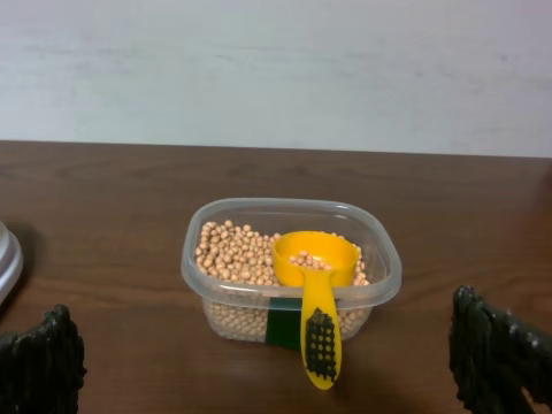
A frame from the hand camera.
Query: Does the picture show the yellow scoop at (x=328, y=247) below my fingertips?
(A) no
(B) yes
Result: A
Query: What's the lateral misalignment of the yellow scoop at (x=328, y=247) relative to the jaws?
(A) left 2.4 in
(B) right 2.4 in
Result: B
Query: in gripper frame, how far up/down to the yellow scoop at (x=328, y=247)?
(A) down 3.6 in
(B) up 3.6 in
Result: A
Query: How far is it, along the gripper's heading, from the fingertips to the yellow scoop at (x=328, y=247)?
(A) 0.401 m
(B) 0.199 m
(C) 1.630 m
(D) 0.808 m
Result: B
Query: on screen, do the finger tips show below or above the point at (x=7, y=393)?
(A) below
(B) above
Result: B
